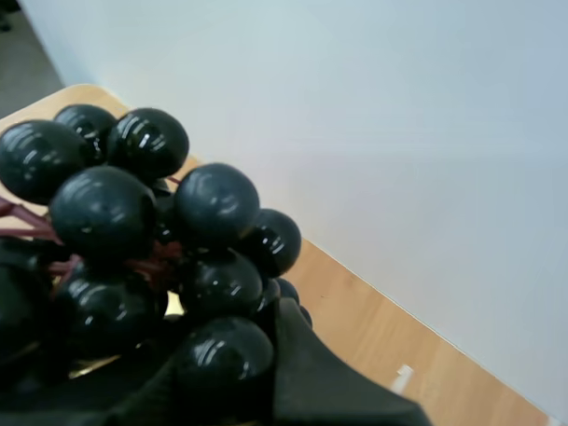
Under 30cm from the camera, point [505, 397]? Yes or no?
no

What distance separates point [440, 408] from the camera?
roughly 39.8cm

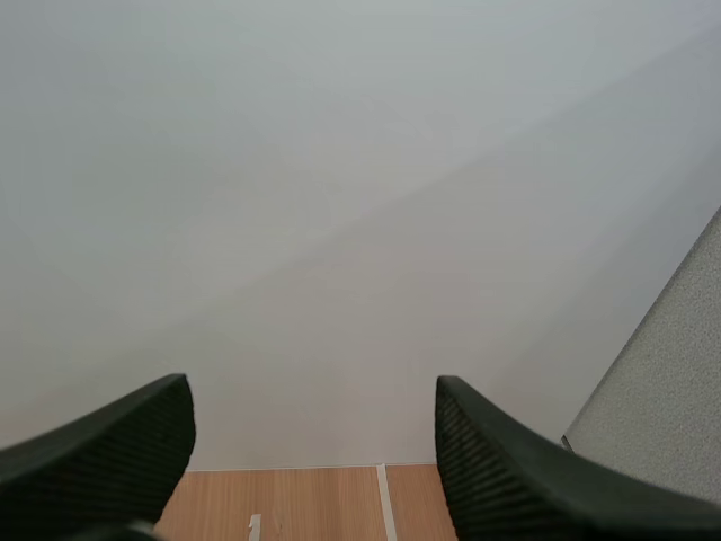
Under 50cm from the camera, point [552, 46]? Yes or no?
yes

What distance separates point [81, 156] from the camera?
roughly 30.2cm

